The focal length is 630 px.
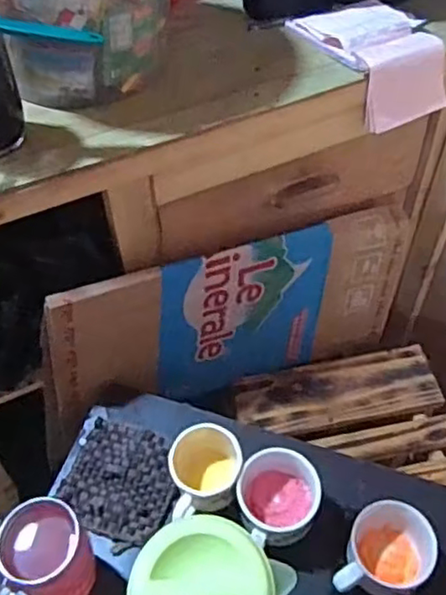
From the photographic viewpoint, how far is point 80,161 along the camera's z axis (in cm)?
64.4

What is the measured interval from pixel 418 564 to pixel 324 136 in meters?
0.494

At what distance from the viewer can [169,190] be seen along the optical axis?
2.377 feet

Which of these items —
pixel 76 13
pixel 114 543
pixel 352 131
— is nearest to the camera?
pixel 76 13

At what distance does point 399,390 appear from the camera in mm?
940

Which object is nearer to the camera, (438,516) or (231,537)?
(231,537)

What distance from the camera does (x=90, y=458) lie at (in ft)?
2.493

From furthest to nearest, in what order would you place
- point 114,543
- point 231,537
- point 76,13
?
1. point 114,543
2. point 76,13
3. point 231,537

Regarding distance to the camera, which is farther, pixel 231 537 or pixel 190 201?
pixel 190 201

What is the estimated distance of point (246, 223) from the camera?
81.6 cm

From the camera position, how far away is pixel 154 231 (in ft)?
2.511

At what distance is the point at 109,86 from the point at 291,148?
23.4 cm

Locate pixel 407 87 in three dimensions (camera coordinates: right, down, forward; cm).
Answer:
(22.4, -25.4, 74.5)

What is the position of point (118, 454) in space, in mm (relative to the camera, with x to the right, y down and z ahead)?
(-123, 183, 760)

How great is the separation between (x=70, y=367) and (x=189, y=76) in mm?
379

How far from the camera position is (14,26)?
0.576m

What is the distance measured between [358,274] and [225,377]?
246mm

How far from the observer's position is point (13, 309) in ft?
2.567

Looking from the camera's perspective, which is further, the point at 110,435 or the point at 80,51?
the point at 110,435

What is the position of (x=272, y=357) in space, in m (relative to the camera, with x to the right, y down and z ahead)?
(0.073, 0.087, 0.947)

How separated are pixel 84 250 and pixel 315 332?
0.394 meters

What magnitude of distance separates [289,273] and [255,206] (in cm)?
11.2

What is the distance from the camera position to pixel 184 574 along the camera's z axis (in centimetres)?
50.5
